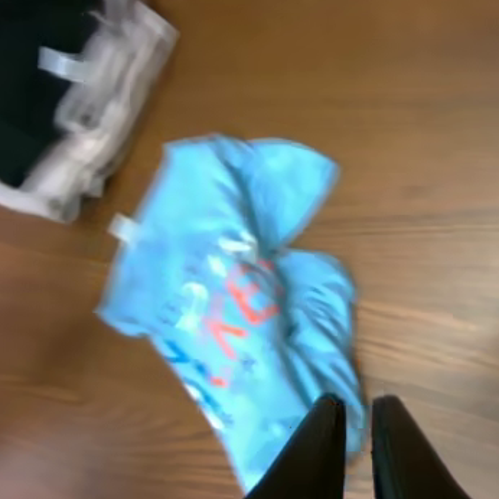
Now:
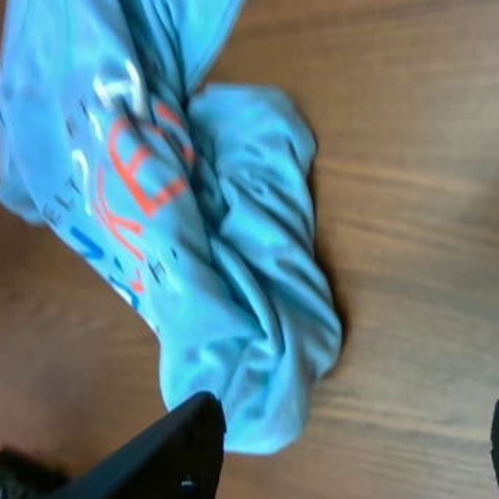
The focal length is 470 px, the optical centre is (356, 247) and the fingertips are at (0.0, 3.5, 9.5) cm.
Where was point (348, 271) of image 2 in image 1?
[370, 377]
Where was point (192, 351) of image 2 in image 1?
[265, 423]
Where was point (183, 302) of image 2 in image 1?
[268, 384]
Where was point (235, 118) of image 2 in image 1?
[305, 271]
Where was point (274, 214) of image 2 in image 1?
[329, 332]
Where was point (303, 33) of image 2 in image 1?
[350, 224]
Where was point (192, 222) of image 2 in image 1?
[279, 332]
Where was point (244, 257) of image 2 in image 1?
[307, 359]
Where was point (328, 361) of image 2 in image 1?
[355, 439]
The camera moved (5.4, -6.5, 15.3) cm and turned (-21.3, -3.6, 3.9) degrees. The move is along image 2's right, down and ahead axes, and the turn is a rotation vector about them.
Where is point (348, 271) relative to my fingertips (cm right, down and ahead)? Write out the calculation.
Match in image 1: (370, 377)
Lens distortion: small
Corrected for the turn = (370, 377) rotated by (21.3, 3.6, -3.9) degrees = (402, 197)
Shift in y = 197 - 271 = -74 px
Pixels from centre = 197 - 247 = -50 px
Depth = (focal length * move down - pixels from centre * move ahead) / shift = (470 * (-6.5) - (-50) * 15.3) / (-74) = (-3055 - (-765)) / (-74) = -2290 / (-74) = 30.9 cm
Right of the camera = (x - centre x) * depth / focal length = (348 - 356) * 30.9 / 470 = -0.5 cm
Down from the camera = (y - centre y) * depth / focal length = (271 - 247) * 30.9 / 470 = 1.6 cm
Offset = (right, down, depth) - fingertips = (-0.5, 1.6, 30.9) - (0.0, 3.5, 9.5) = (-0.5, -1.9, 21.4) cm
Would closing now pinch that exact spot? no
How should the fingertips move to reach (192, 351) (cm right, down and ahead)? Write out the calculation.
Match in image 1: (265, 423)
Lens distortion: small
Corrected for the turn = (265, 423) rotated by (21.3, 3.6, -3.9) degrees = (306, 244)
Shift in x = 306 - 192 = 114 px
Pixels from centre = 306 - 356 = -50 px
Depth = (focal length * move right - pixels from centre * move ahead) / shift = (470 * 5.4 - (-50) * 15.3) / 114 = (2538 - (-765)) / 114 = 3303 / 114 = 29.0 cm
Right of the camera = (x - centre x) * depth / focal length = (192 - 356) * 29.0 / 470 = -10.1 cm
Down from the camera = (y - centre y) * depth / focal length = (351 - 247) * 29.0 / 470 = 6.4 cm
Offset = (right, down, depth) - fingertips = (-10.1, 6.4, 29.0) - (0.0, 3.5, 9.5) = (-10.1, 2.9, 19.5) cm
Would closing now pinch that exact spot? no
